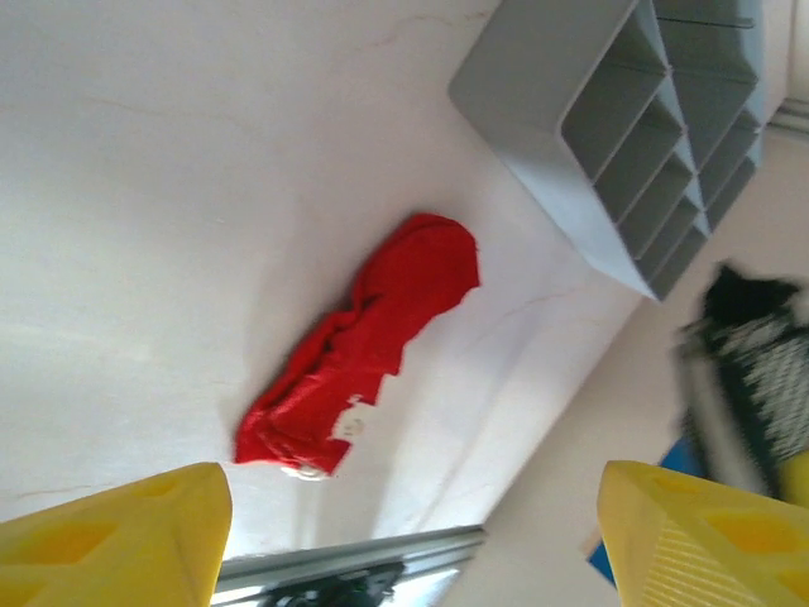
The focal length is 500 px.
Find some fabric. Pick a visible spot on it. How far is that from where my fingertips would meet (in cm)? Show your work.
Where the fingertips would meet: at (413, 487), depth ≈ 9.4 cm
Fabric: at (420, 275), depth ≈ 32.2 cm
Ahead = object depth - fingertip depth = 32.2 - 9.4 = 22.8 cm
Right of the fingertips ≈ 0.8 cm
Down from the fingertips ≈ -5.3 cm
Straight-line distance = sqrt(ahead^2 + right^2 + down^2) = sqrt(22.8^2 + 0.8^2 + (-5.3)^2) = 23.4 cm
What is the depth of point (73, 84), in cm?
17.4
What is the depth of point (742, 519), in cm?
7.0
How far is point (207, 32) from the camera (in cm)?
19.2
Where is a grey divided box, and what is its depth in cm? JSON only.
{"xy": [620, 106], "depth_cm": 28.0}
